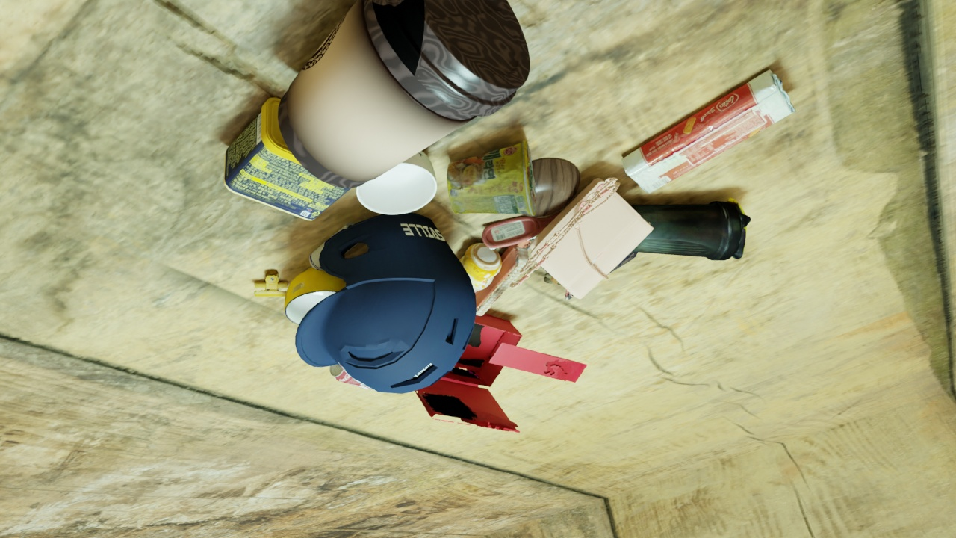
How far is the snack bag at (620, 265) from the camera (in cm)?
115.0
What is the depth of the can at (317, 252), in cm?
101.6
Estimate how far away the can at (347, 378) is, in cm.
136.3
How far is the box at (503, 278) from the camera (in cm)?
114.4
